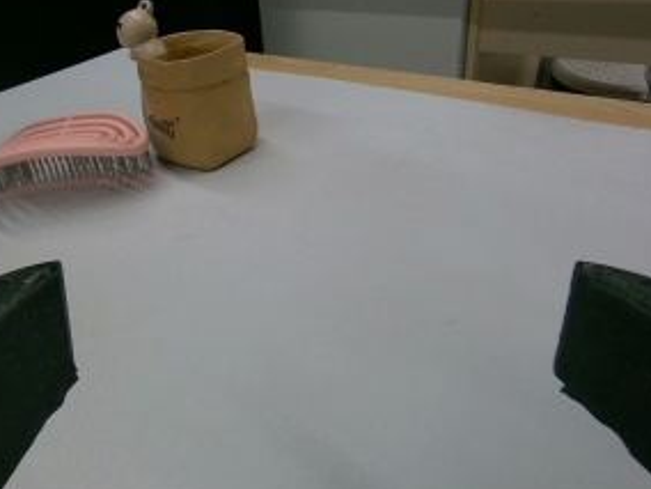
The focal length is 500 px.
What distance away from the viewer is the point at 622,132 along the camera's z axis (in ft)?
1.113

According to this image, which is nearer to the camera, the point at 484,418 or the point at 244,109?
the point at 484,418

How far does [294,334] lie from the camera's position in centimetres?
21.2

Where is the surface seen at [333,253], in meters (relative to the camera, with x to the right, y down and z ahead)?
(0.003, 0.005, 0.256)

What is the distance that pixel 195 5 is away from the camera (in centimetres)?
145.2

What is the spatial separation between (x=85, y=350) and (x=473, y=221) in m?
0.201

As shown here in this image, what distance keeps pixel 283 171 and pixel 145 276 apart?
0.407 feet

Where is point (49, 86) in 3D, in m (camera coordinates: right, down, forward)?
(-0.322, -0.185, 0.546)

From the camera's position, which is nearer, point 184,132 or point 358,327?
point 358,327

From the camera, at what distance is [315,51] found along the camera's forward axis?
1708mm

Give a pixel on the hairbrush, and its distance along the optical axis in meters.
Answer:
(58, 152), 0.299 meters

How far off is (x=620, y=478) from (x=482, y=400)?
0.043 metres

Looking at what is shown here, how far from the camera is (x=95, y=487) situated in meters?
0.159

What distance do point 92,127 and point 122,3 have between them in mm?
1427

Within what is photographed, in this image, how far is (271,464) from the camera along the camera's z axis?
0.538 ft

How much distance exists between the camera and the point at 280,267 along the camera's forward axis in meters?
0.250

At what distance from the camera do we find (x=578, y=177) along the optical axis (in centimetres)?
29.7

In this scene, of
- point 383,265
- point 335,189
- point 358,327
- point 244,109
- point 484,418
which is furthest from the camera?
point 244,109
